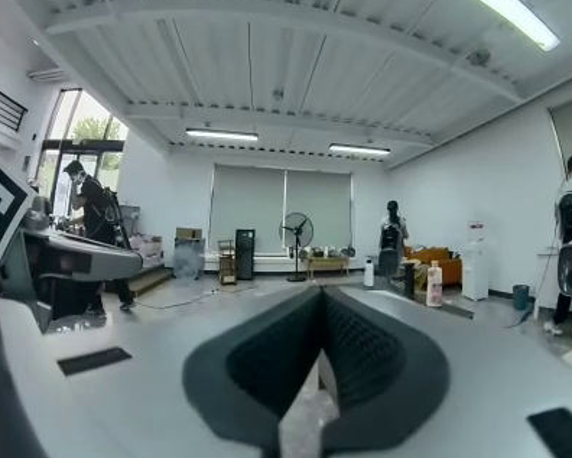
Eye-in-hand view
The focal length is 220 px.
Range to point (382, 200)? In m, please.
Answer:
5.06 m
Tell me the distance from the viewpoint to point (458, 94). In m, please.
Answer:
1.89 m
Depth check: is point (447, 197) in front of point (256, 166) from the camera's point of view?
Answer:
Yes
Tell me how far it is between point (382, 200) and point (272, 15). In m, please.
Answer:
4.78 m
How far off is point (256, 166) from point (214, 110)? In m, please.
Answer:
2.12 m
